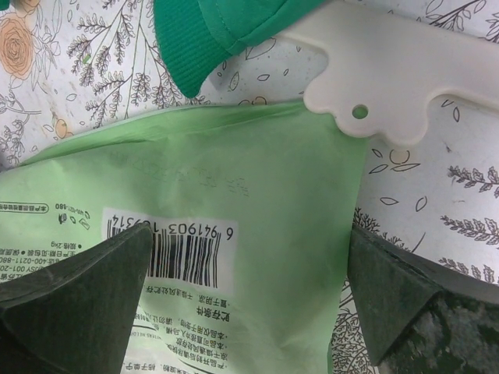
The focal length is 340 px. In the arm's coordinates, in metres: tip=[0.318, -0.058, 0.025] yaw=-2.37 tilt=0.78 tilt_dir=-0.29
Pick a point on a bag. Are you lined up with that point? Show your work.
Bag: at (236, 175)
Going straight down, the gripper lands at: (246, 232)
Gap right in the image ~ -0.004 m
Gap up in the image ~ 0.025 m
Image right, in the arm's axes = (cos(yaw), sin(yaw)) = (cos(-2.37), sin(-2.37)) = (-0.717, -0.697)
Image up, in the arm's axes = (-sin(yaw), cos(yaw)) = (0.697, -0.717)
Move = gap right * image right + gap up * image up = -0.004 * (-0.717, -0.697) + 0.025 * (0.697, -0.717) = (0.020, -0.015) m
Target = tip + move = (0.318, -0.058) + (0.020, -0.015) = (0.338, -0.073) m
Length of the move = sqrt(0.020**2 + (-0.015)**2) = 0.025 m
Lined up (within 0.02 m)? 0.025 >= 0.02, so no
